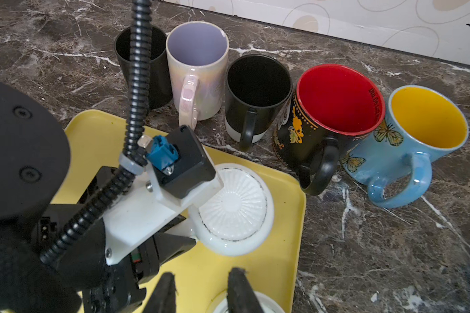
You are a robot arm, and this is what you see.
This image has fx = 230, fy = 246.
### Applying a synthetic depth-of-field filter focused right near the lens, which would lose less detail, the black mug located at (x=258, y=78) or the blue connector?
the blue connector

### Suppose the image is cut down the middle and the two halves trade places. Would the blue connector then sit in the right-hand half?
yes

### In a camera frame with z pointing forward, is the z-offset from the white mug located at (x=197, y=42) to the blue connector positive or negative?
negative

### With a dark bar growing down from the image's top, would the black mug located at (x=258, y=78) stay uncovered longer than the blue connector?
no

